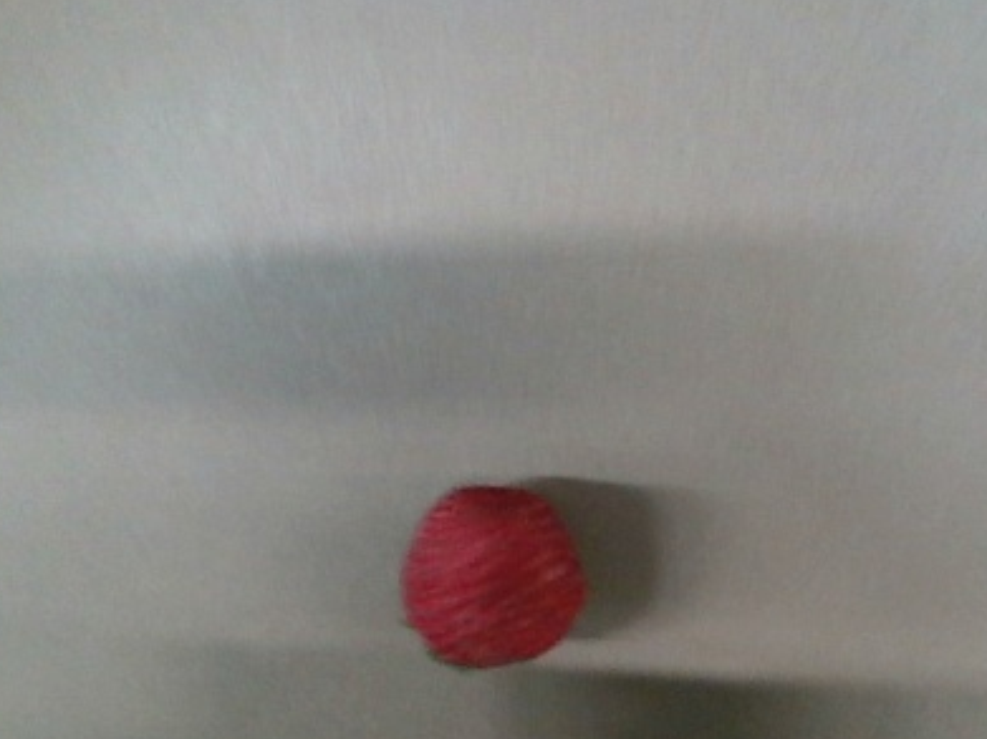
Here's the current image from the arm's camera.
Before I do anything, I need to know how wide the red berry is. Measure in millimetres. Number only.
30
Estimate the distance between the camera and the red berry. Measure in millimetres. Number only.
158
